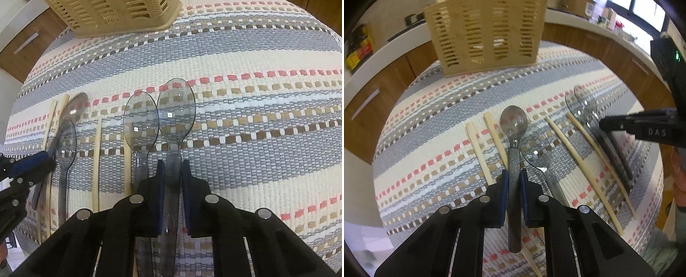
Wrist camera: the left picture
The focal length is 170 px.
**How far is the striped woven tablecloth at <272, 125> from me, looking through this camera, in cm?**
12.3 cm

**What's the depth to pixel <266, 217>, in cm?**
6.5 cm

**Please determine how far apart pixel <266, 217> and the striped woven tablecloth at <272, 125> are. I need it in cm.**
8.4 cm

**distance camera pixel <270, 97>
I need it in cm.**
12.8 cm

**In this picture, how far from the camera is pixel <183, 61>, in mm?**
158 mm

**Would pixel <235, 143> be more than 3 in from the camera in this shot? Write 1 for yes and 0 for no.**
1

